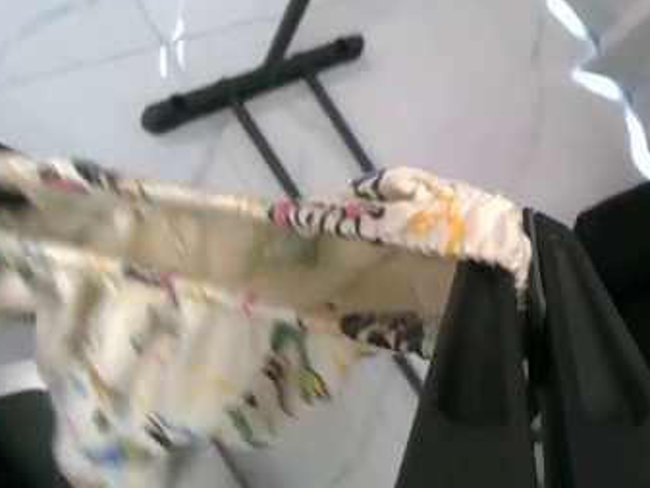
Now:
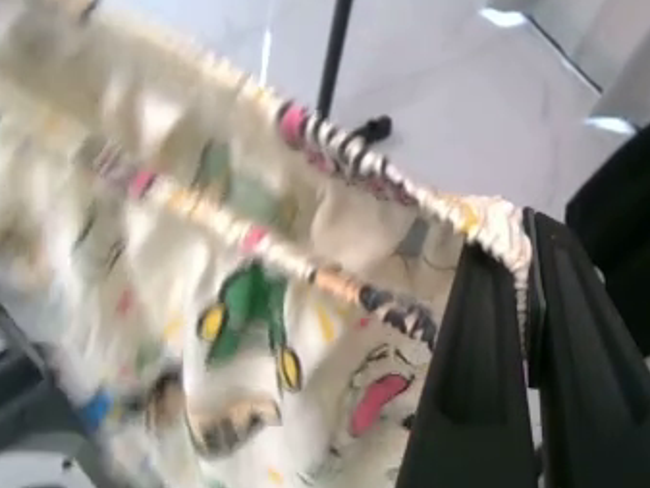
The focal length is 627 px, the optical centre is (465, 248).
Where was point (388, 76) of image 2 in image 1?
out of view
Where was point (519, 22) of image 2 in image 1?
out of view
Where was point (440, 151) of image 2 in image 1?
[412, 86]
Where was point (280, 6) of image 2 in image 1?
out of view
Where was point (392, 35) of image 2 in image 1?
out of view
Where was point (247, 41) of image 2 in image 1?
out of view
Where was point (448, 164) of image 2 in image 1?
[419, 104]
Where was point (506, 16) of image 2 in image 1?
out of view
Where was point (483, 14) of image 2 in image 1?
out of view
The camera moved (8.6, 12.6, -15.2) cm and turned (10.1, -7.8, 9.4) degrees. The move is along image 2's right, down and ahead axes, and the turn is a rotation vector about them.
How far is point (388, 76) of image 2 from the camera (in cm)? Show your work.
Same point in image 1: out of view, so can't triangulate
Depth by eye ≈ 142.5 cm
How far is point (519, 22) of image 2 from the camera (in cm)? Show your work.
Same point in image 1: out of view, so can't triangulate
Depth by eye ≈ 161.4 cm
